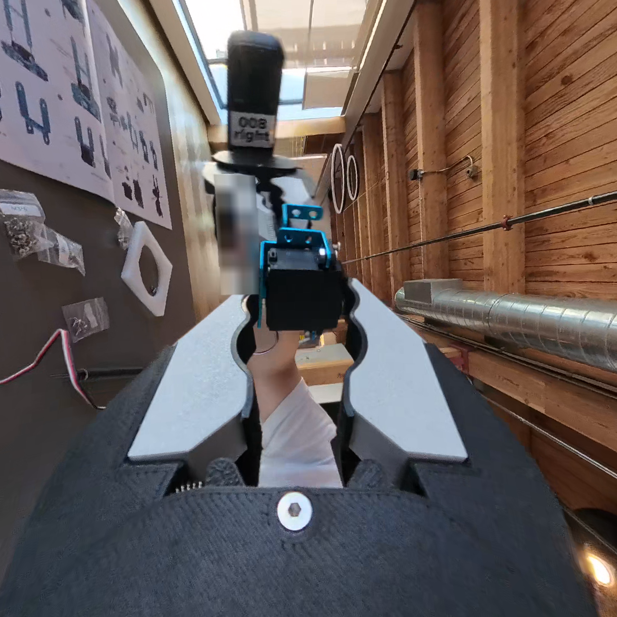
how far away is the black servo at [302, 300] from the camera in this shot 14.2 centimeters.
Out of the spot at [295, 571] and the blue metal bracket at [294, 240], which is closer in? The spot at [295, 571].
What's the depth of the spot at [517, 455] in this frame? 6.3 centimeters.
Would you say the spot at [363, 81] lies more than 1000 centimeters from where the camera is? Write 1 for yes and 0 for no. 0
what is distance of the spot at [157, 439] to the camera 6.5 centimeters.
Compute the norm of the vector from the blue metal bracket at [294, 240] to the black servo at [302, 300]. 3.1 centimeters.
